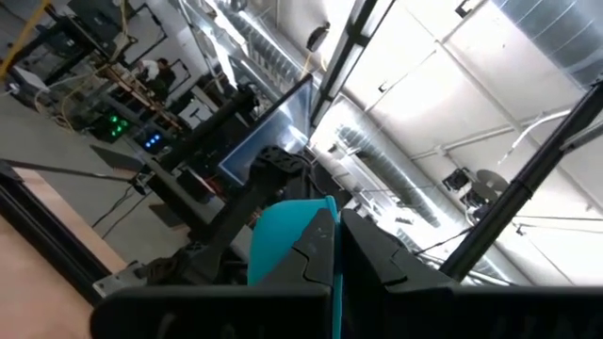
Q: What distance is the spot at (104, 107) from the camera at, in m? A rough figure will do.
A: The depth is 4.20 meters.
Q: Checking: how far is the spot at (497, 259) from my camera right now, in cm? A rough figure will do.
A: Maybe 391 centimeters.
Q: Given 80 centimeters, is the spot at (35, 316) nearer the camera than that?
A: yes
